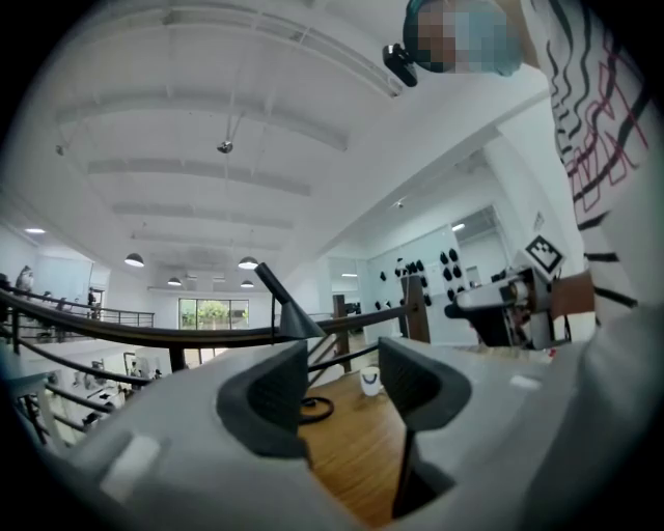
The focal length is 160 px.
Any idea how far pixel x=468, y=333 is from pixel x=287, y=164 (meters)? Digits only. 5.32
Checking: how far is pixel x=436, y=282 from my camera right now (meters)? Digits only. 3.34
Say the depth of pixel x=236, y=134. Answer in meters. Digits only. 2.03
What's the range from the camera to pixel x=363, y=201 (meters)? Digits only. 2.13
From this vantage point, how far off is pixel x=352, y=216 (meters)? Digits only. 2.34
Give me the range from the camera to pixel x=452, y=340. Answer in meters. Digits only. 2.92
